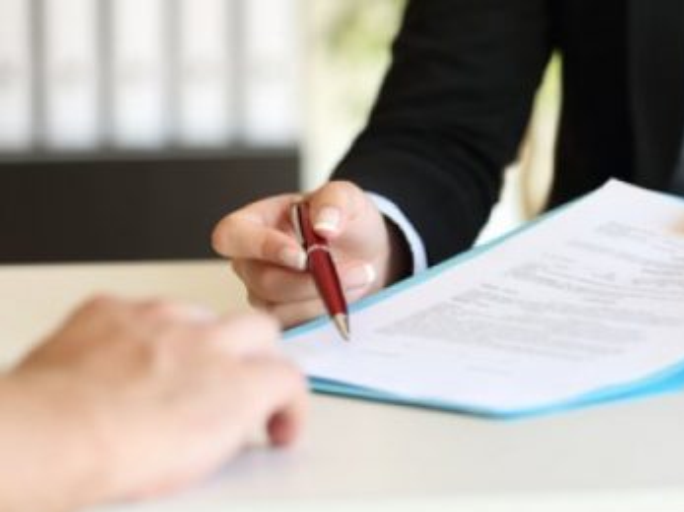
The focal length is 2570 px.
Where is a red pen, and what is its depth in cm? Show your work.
Location: (322, 268)
Endpoints: (296, 203), (347, 337)
Size in pixels = √((347 - 296)² + (337 - 203)²) = 143 px
True size ≈ 8.4 cm
Distance = focal length · true size / size in pixels = 2570 · 8.4 / 143 = 151.0 cm
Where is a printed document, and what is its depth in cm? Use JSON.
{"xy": [580, 300], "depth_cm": 145.8}
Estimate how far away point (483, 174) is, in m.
2.01
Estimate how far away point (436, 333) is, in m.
1.43
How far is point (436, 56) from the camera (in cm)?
201.8
